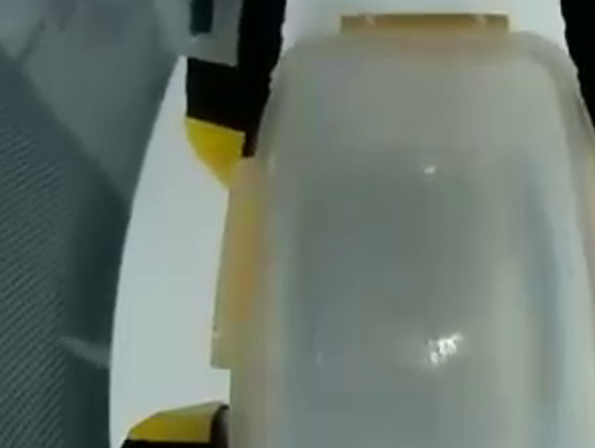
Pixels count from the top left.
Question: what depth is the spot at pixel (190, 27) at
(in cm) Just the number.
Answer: 9.9

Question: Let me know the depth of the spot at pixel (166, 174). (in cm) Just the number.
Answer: 23.2

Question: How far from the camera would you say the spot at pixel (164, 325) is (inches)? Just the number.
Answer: 7.9

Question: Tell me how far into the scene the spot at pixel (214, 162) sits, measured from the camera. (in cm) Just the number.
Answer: 13.9

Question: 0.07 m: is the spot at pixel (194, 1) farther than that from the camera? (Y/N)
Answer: Y

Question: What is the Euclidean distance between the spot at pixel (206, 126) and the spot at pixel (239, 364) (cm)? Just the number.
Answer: 7.0

